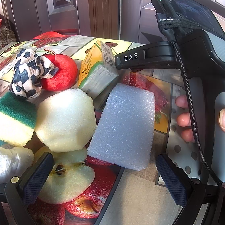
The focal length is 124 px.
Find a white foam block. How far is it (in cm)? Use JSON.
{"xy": [123, 128], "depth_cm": 10.0}
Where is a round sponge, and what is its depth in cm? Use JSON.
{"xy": [66, 120], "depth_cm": 10.8}
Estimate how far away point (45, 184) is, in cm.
9.6
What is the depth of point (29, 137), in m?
0.091
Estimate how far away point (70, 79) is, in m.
0.144
